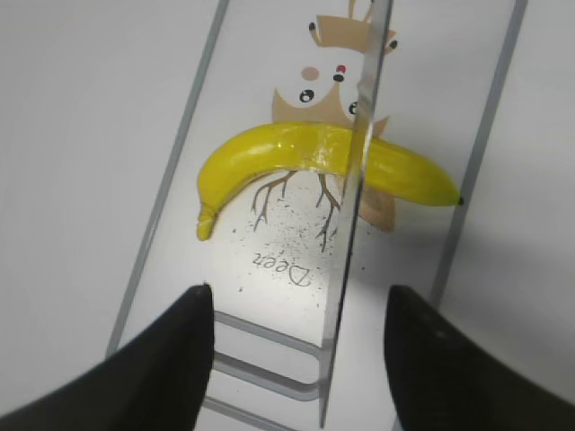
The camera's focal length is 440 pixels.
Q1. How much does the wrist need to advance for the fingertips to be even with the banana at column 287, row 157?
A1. approx. 0.189 m

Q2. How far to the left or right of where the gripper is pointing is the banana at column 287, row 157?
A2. 0.005 m left

